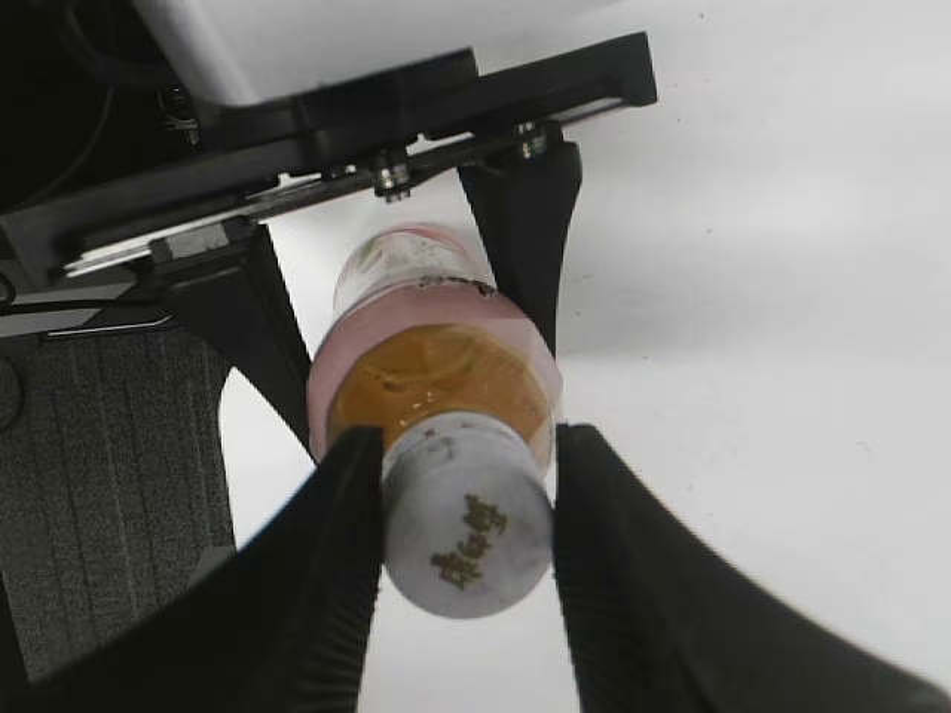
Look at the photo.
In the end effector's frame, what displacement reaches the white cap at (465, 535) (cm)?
I can touch the white cap at (465, 535) with my fingertips by moving 0.1 cm to the left, 0.5 cm down and 0.7 cm back.

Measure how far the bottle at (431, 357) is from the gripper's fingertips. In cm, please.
The gap from the gripper tips to the bottle at (431, 357) is around 3.9 cm.

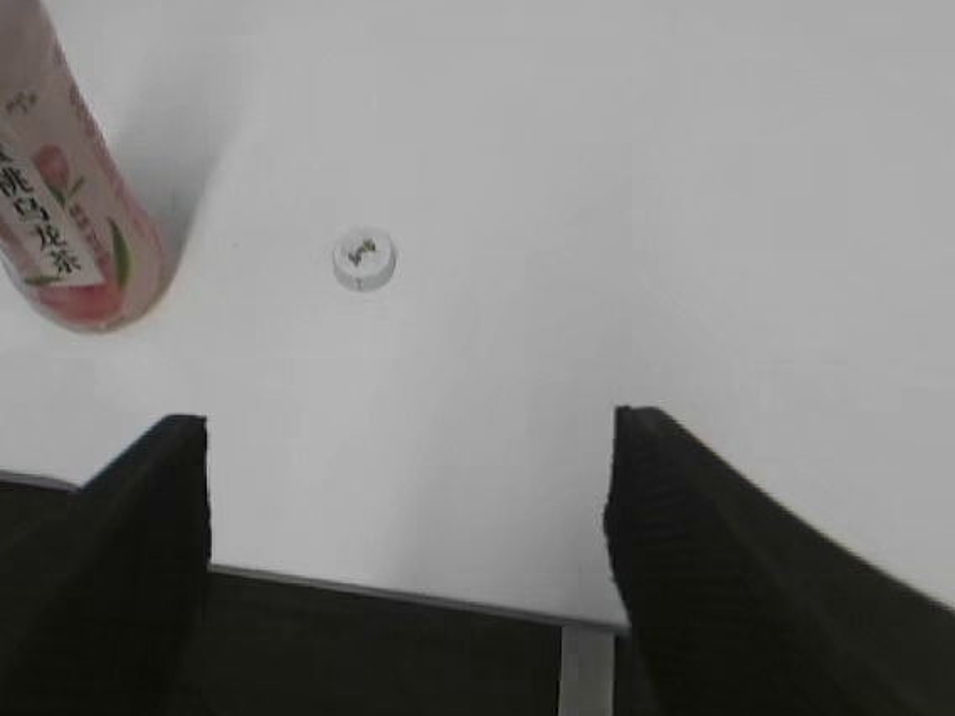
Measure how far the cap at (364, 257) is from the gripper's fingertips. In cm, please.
The gap from the gripper tips to the cap at (364, 257) is around 27.9 cm.

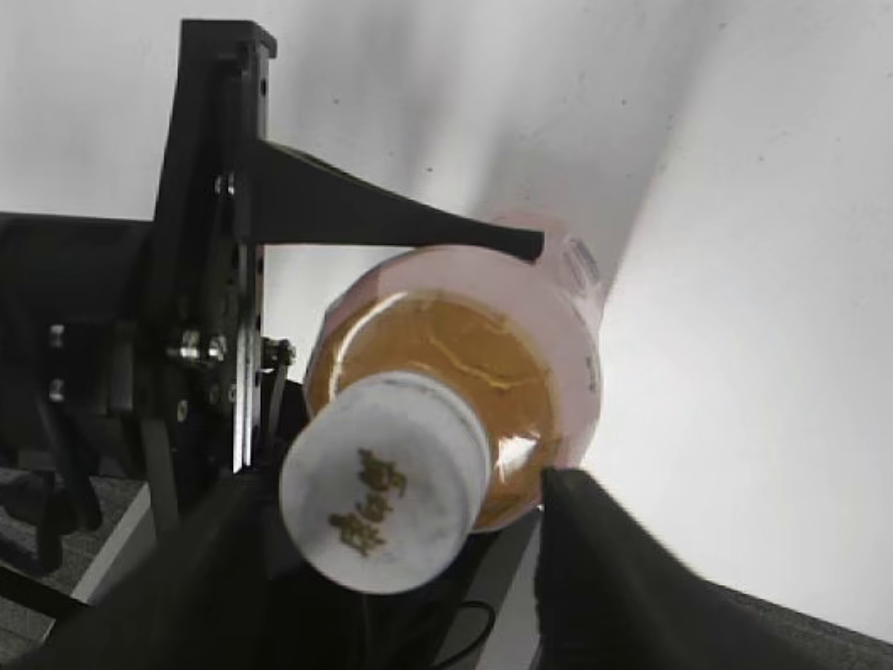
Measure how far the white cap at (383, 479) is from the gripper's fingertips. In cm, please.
The gap from the gripper tips to the white cap at (383, 479) is around 0.9 cm.

